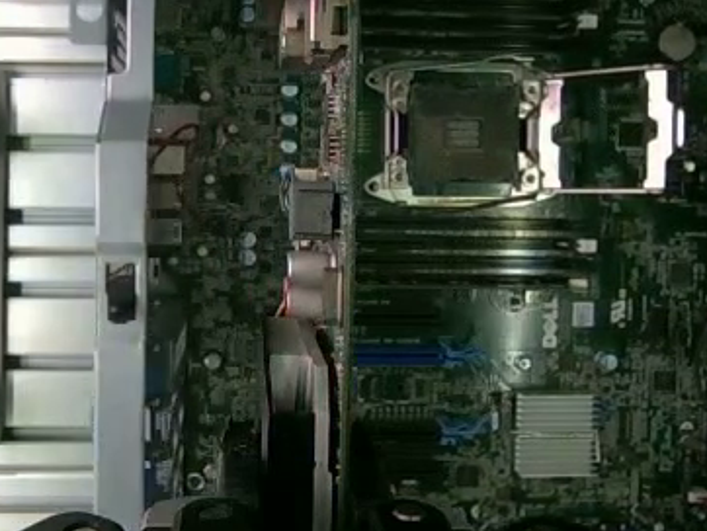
the spot at column 250, row 24 z-depth (m)	0.388
the spot at column 555, row 67 distance to camera (m)	0.412
the spot at column 348, row 34 to the spot at column 555, row 67 dist (m)	0.300
the spot at column 348, row 34 vs the spot at column 198, row 348 nearer	spot at column 348, row 34
measured depth of the spot at column 73, row 328 (m)	0.408
the spot at column 676, row 496 → the spot at column 71, row 448 length (m)	0.331
distance from camera to the spot at column 71, row 448 (m)	0.412
